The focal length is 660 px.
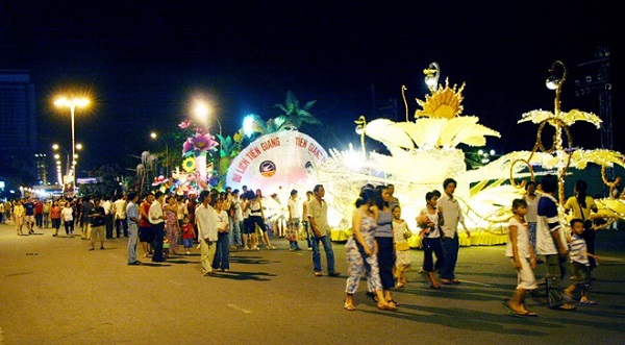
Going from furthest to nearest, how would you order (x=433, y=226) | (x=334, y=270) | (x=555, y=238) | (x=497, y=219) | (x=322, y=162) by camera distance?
(x=322, y=162) → (x=497, y=219) → (x=334, y=270) → (x=433, y=226) → (x=555, y=238)

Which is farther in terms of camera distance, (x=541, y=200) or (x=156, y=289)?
(x=156, y=289)

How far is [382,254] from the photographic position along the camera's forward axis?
9.02 metres

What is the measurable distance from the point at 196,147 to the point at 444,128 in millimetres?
13032

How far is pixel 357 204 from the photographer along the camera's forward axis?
9.03 metres

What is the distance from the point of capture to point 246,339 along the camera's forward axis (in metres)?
7.19

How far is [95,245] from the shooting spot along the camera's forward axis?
21547 mm

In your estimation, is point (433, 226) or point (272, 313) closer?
point (272, 313)

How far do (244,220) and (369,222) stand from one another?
10.2 metres

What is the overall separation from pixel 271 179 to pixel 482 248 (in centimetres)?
1082

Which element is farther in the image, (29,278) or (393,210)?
(29,278)

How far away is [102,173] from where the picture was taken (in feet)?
210

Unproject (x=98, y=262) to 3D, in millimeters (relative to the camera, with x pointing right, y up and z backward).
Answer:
(-5171, -2164, -15867)

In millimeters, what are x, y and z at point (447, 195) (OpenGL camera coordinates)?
(2212, -376, -10773)

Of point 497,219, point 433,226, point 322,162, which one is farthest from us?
point 322,162

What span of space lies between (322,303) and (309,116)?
24.4m

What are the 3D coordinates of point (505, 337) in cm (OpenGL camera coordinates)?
(208, -177, -708)

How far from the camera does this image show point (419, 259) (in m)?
15.2

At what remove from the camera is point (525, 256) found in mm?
8234

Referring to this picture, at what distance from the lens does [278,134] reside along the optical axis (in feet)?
84.8

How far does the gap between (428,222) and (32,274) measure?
8354 millimetres

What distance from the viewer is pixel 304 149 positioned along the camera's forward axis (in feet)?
85.6

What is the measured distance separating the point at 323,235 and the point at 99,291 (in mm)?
3988
